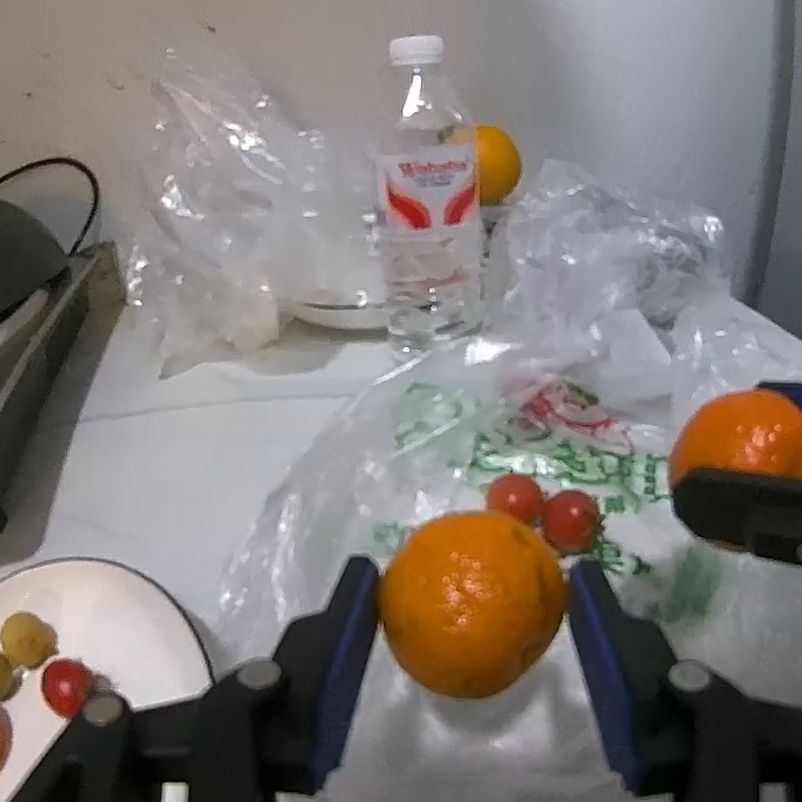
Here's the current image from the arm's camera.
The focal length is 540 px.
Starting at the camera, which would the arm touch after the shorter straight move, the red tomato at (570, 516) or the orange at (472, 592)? The orange
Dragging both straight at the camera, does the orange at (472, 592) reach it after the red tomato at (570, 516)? No
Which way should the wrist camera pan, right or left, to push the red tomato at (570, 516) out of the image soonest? Left
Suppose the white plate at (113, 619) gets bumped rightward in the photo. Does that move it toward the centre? Yes
